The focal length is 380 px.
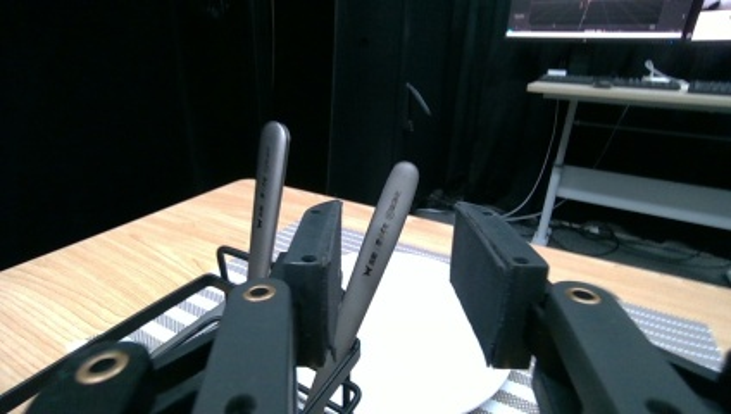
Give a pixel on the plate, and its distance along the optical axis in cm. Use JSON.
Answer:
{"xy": [414, 344], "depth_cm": 30.0}

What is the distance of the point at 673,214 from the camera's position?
1427 millimetres

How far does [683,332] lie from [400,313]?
9.61 inches

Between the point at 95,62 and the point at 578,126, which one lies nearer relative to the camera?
the point at 95,62

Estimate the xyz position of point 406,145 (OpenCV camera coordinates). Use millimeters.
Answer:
(175, -260, 1597)

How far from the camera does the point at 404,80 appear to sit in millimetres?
1458

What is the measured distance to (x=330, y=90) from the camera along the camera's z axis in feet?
4.48

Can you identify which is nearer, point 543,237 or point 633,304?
point 633,304

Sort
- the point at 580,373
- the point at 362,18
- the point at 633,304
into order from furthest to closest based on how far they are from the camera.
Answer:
the point at 362,18 → the point at 633,304 → the point at 580,373

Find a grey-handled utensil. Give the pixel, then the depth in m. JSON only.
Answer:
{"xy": [380, 240], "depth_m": 0.119}

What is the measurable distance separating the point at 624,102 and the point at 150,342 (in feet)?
4.39

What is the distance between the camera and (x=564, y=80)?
1.39 meters

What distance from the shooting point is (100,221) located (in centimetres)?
112.9

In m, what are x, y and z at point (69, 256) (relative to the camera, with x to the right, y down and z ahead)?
(-0.336, 0.056, 0.424)

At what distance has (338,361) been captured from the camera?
0.395 feet

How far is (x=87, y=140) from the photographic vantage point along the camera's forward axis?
3.424 ft

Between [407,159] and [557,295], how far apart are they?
63.38 inches

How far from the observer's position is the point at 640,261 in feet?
5.19

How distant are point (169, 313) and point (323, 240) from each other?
1.034 ft
